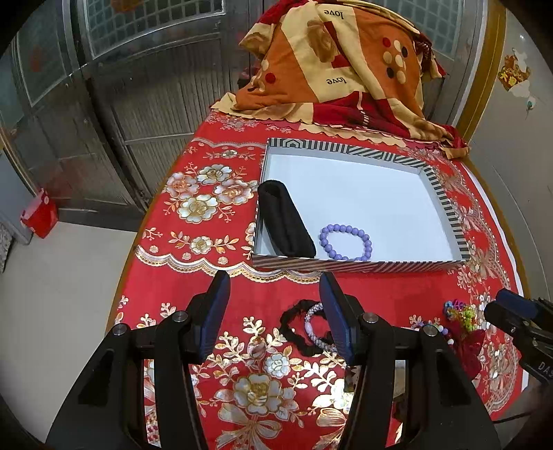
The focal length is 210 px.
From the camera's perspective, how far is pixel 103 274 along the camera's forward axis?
106.0 cm

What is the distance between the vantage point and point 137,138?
0.84m

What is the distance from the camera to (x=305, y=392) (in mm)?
172

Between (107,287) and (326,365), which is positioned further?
(107,287)

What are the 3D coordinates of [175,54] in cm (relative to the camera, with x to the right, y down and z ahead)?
(-35.8, -62.7, 52.6)

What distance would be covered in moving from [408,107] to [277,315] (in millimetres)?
651

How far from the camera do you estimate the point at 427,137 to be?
44.9 cm

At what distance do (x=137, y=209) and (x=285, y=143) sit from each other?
1.31 m

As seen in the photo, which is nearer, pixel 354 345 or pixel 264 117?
pixel 354 345

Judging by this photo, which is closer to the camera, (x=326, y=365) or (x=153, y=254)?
(x=326, y=365)

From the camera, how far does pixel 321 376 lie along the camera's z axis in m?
0.18

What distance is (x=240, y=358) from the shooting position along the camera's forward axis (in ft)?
0.64

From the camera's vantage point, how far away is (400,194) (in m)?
0.33

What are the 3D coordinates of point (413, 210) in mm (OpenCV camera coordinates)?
(244, -28, 314)

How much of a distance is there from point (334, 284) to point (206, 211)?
0.805 feet

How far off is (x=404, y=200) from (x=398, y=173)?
77 millimetres

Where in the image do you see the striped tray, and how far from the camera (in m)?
(358, 266), 0.229 m

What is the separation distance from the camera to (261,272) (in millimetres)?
253

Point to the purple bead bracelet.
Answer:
[346,241]
